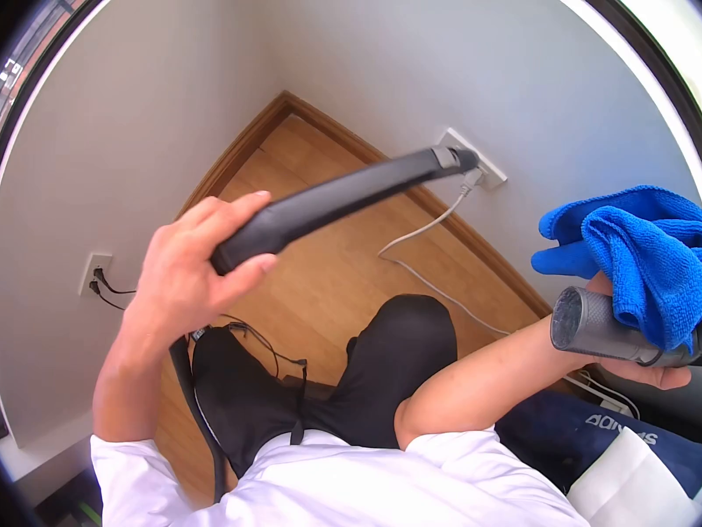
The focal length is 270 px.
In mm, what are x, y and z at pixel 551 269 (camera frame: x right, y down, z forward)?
(219, 6, 239)

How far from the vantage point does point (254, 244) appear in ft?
0.691

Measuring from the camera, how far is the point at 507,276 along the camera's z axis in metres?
0.644

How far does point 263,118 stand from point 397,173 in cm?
60.3

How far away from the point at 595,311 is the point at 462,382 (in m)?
0.161

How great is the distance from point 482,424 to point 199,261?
30.4cm

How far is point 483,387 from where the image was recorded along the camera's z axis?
0.214 meters

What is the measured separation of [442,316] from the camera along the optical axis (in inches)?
14.79

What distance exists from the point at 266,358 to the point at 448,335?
0.528 m

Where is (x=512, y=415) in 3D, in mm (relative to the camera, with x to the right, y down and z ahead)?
(377, 364, 483)

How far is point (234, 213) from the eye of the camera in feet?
0.631

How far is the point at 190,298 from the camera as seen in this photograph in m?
0.173

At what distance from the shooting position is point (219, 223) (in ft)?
0.604

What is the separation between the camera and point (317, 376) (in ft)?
2.296

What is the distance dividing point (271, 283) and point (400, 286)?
34.9cm

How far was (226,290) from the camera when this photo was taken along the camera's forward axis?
0.651 ft

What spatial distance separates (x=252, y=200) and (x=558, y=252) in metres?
0.293

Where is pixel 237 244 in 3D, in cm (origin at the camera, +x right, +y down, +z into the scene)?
(-9.2, -1.5, 20.4)
